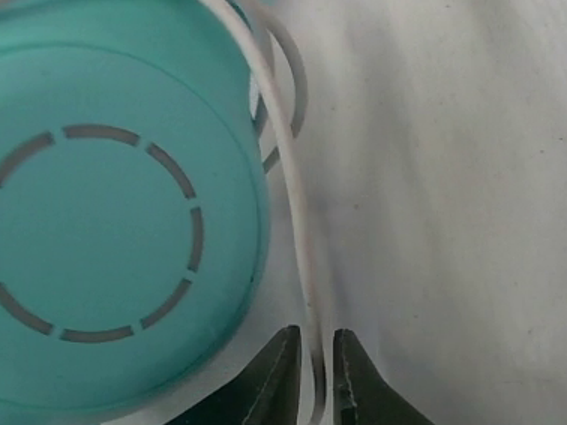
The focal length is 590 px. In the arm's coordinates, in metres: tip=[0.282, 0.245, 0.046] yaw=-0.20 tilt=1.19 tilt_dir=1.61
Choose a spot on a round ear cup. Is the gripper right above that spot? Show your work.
Round ear cup: pixel (62, 197)
Spot straight below the gripper: (316, 344)
Gap right in the image ≈ -0.006 m
Gap up in the image ≈ 0.017 m
Image right, in the arm's axes = (cos(yaw), sin(yaw)) = (cos(-0.20), sin(-0.20)) = (0.980, -0.199)
Image up, in the arm's axes = (-sin(yaw), cos(yaw)) = (0.199, 0.980)
Move = gap right · image right + gap up · image up = -0.006 · (0.980, -0.199) + 0.017 · (0.199, 0.980) = (-0.002, 0.018) m
New position = tip + move = (0.282, 0.245) + (-0.002, 0.018) = (0.280, 0.263) m
Length of the move = √((-0.002)² + 0.018²) = 0.018 m
Lined up (within 0.02 m)? 0.018 < 0.02, so yes
